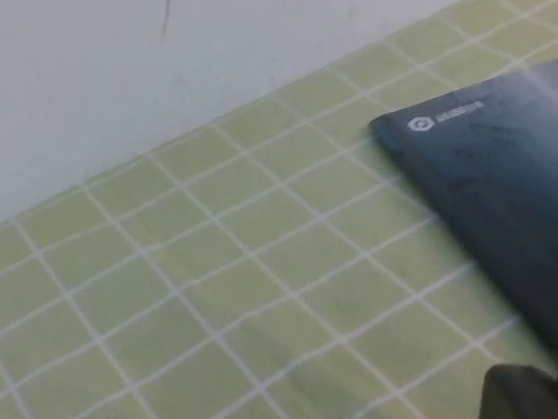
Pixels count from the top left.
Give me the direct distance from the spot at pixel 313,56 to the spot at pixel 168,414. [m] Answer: 0.303 m
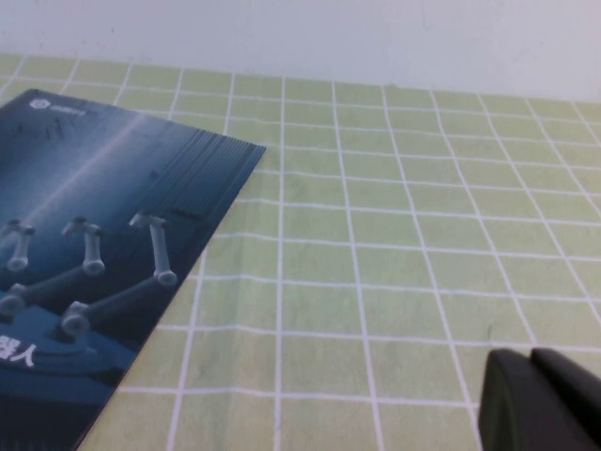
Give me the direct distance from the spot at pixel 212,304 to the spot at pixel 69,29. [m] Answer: 0.350 m
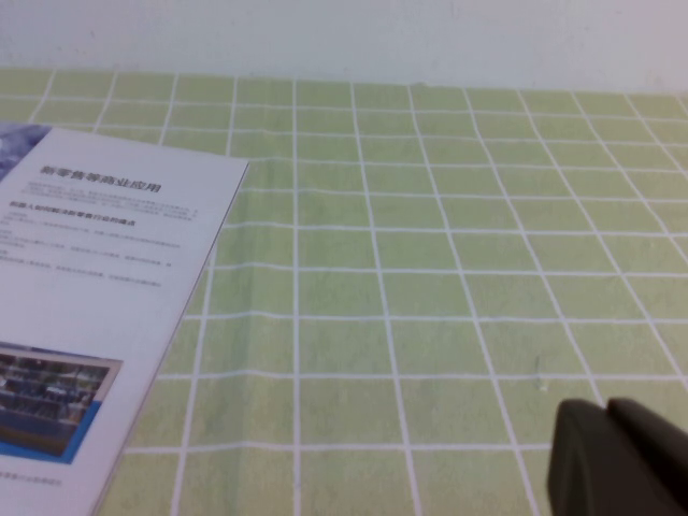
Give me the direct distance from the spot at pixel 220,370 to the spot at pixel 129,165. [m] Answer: 0.191 m
